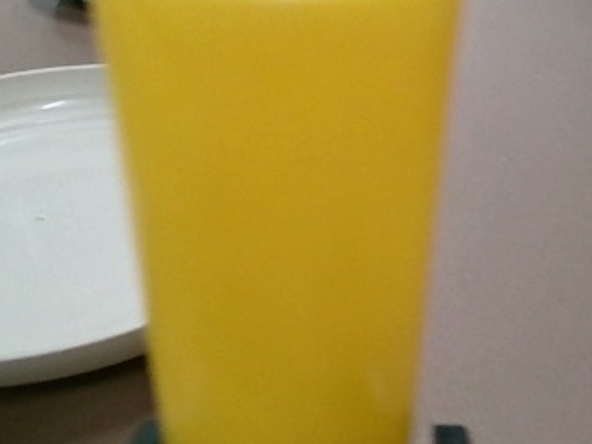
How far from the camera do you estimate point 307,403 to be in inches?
4.04

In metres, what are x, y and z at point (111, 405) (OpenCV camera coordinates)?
(-0.050, 0.050, 0.207)

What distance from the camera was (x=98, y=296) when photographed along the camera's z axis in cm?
23.4

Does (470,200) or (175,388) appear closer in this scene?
(175,388)

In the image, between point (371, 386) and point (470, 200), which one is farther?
point (470, 200)

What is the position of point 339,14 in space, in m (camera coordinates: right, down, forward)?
(0.004, -0.021, 0.072)

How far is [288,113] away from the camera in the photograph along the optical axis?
0.252 feet

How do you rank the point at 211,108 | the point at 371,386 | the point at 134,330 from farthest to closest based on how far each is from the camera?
the point at 134,330 → the point at 371,386 → the point at 211,108

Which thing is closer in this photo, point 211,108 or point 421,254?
point 211,108

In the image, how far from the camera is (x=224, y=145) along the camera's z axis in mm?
79

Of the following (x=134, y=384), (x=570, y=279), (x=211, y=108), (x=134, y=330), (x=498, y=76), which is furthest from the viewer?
(x=498, y=76)

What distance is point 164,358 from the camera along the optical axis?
106mm

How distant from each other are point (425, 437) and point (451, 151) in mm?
167

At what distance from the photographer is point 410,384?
0.419ft

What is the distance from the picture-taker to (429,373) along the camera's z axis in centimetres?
21.4

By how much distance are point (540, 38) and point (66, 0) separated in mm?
332

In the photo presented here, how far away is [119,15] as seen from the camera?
0.253ft

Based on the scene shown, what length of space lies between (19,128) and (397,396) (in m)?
0.26

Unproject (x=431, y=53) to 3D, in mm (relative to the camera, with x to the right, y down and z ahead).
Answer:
(16, -20, 83)

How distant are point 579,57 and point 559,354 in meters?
0.27

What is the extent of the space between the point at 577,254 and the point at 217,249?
0.680 feet

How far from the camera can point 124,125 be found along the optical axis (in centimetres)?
8.6

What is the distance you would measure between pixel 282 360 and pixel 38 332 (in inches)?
5.65
